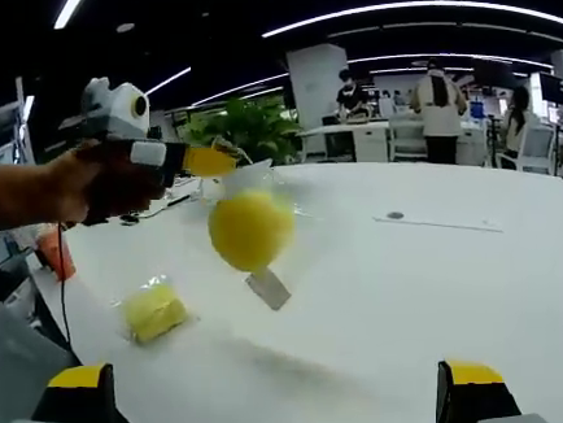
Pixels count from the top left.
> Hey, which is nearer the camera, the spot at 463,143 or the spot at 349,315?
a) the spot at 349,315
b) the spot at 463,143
a
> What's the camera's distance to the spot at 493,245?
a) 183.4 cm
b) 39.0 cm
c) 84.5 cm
b
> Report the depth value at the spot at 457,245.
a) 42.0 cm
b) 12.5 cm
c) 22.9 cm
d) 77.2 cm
a
